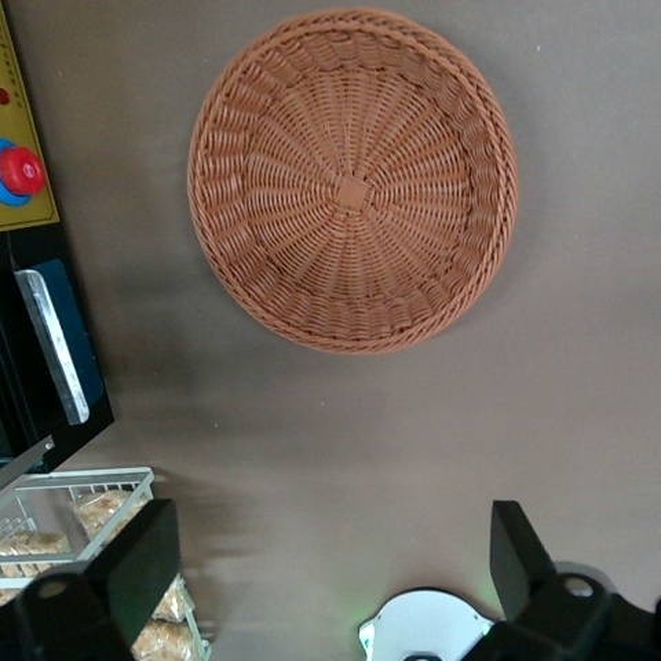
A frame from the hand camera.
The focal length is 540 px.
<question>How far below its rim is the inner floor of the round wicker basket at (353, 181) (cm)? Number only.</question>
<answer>4.4</answer>
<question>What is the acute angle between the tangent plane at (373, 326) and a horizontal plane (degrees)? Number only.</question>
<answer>55</answer>
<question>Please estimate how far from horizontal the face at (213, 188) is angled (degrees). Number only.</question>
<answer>53</answer>
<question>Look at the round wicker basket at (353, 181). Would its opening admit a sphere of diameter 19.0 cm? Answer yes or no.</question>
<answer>Yes.</answer>
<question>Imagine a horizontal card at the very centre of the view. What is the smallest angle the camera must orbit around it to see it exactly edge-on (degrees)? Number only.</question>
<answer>66</answer>
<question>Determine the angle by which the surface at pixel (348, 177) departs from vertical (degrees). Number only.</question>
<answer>88</answer>
